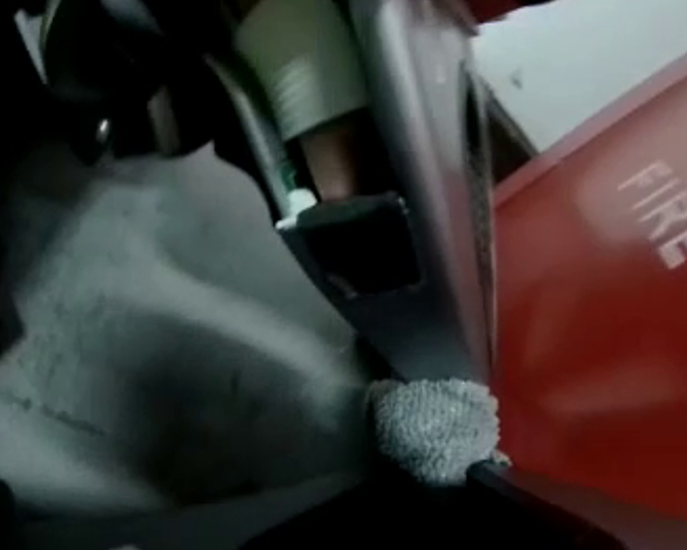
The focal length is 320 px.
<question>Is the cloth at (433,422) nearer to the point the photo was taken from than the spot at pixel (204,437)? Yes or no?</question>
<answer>Yes</answer>
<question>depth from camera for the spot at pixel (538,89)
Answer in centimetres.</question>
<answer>29.3 centimetres or so.</answer>
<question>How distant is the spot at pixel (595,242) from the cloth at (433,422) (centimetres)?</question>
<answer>Close to 9.5 centimetres.</answer>
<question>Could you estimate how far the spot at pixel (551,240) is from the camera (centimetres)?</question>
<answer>The spot at pixel (551,240) sits about 11.1 centimetres away.</answer>
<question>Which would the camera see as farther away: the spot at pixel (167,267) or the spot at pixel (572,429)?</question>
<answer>Farther: the spot at pixel (167,267)</answer>
